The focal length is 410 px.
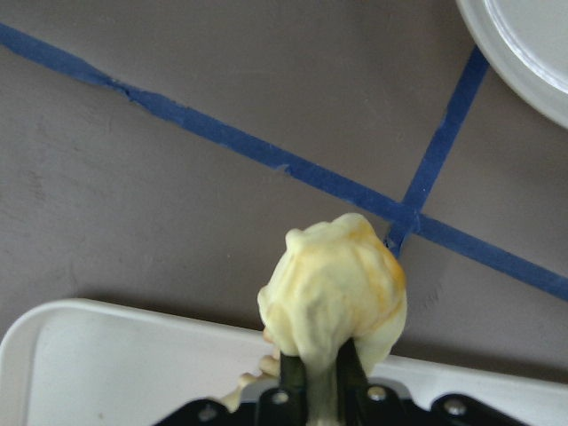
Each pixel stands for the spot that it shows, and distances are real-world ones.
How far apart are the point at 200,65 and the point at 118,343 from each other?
0.134m

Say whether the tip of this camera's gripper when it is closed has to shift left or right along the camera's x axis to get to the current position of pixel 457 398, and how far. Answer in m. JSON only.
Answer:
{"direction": "right", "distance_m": 0.032}

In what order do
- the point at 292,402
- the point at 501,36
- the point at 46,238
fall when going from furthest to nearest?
the point at 46,238 > the point at 501,36 > the point at 292,402

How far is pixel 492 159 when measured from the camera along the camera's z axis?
0.189m

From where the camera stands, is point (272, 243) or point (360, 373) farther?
point (272, 243)

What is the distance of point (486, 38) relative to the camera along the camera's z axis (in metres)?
0.167

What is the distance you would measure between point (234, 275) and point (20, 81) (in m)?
0.130

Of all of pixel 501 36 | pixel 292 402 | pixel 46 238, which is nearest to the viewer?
pixel 292 402

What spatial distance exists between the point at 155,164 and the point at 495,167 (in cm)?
15.6

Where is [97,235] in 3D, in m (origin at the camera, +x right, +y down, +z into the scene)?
(-0.088, 0.010, 0.192)

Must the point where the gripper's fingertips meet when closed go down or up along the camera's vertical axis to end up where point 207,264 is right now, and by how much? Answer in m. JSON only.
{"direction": "up", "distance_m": 0.033}

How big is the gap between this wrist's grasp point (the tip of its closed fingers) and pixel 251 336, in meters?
0.043

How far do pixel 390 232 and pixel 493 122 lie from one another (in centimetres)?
6.8

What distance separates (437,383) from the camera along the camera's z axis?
0.196 m

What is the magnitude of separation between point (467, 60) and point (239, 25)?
0.338ft

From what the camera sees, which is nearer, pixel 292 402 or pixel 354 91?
pixel 292 402

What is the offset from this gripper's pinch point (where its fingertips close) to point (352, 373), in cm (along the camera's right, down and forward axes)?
(0.9, -0.8, -3.2)

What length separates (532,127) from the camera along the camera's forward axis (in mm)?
187

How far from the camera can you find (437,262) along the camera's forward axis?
19.4 centimetres

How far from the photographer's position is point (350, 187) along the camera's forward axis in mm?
190

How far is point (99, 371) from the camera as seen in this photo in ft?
0.644

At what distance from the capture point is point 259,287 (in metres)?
0.194

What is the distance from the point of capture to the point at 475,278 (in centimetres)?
19.4

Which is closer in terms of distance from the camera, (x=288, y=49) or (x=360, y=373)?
(x=360, y=373)

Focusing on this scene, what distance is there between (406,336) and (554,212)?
0.295 feet

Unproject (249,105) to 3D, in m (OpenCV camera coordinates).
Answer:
(-0.016, -0.049, 0.186)

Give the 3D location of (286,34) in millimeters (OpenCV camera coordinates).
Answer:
(0, -79, 183)
